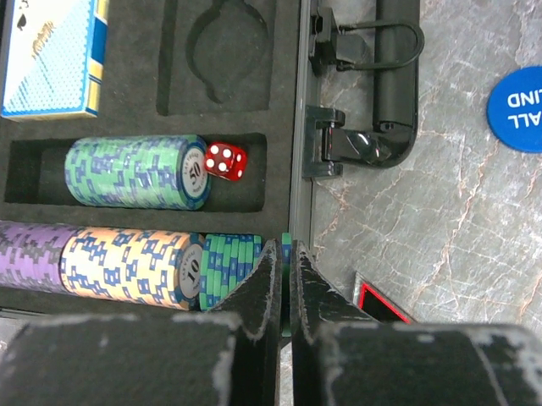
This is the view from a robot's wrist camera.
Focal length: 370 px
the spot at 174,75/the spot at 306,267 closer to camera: spot at 306,267
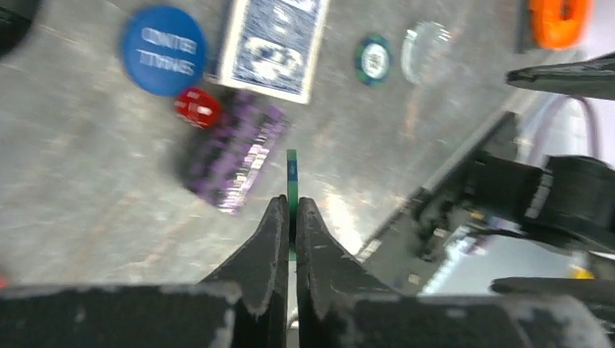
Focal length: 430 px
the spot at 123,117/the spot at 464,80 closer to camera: spot at 123,117
